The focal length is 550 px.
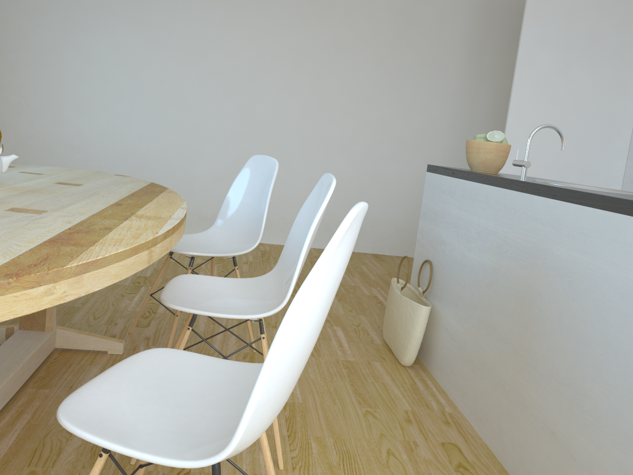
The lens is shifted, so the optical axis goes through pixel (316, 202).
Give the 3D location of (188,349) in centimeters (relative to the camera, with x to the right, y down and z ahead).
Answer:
(-58, 66, 247)

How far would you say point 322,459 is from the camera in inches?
68.8

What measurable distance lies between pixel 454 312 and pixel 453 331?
0.27 feet

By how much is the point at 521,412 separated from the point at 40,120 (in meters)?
4.44

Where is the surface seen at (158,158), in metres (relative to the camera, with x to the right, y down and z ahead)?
(-1.41, -0.39, 4.87)

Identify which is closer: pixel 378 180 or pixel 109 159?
pixel 109 159

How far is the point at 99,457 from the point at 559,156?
3.71 m

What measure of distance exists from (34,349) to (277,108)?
3.30 meters

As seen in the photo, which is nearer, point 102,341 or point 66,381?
point 66,381

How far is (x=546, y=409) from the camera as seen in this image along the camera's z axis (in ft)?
5.35

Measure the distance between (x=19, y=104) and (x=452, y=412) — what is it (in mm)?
4297

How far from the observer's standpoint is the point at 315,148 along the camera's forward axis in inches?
199

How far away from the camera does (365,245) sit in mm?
5229

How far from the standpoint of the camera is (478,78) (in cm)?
516

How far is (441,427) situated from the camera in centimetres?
205

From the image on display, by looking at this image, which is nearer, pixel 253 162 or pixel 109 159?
pixel 253 162

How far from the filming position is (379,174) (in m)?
5.16

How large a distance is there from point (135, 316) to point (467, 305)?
5.40 feet

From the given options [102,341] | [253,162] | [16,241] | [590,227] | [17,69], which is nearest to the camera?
[16,241]

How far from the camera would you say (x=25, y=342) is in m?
2.11

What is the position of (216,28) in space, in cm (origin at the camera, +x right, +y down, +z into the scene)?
(-88, -153, 479)

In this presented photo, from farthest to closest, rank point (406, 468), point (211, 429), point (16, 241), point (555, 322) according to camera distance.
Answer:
1. point (406, 468)
2. point (555, 322)
3. point (16, 241)
4. point (211, 429)

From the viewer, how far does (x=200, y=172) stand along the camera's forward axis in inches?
194
